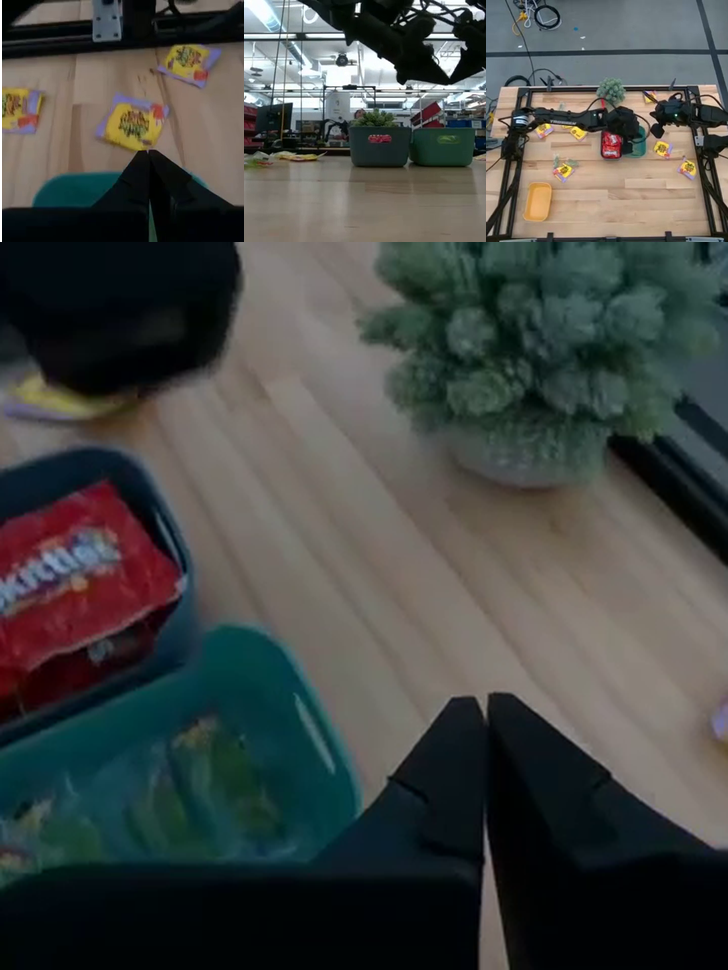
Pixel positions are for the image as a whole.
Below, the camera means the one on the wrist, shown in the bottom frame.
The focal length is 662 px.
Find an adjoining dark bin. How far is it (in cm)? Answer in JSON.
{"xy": [172, 635], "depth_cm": 25.8}
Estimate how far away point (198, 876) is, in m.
0.036
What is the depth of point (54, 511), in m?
0.277
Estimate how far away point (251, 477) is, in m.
0.359
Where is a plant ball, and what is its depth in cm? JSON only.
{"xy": [549, 333], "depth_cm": 25.8}
